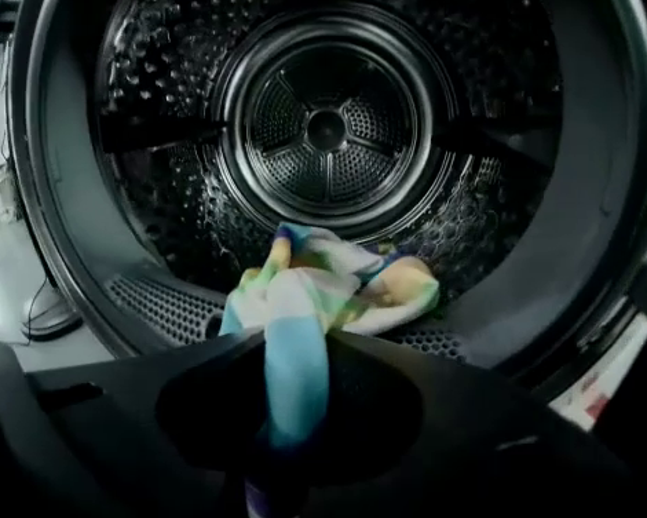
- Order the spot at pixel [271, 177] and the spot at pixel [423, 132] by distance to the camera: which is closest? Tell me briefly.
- Should be the spot at pixel [423, 132].
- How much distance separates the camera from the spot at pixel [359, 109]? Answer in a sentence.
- That's 17 inches.
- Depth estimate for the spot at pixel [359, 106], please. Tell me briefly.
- Looks like 17 inches.
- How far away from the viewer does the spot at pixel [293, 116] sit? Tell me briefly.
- Close to 17 inches.
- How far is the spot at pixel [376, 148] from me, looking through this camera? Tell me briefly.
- 18 inches or so.
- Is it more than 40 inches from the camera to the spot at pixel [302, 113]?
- No.
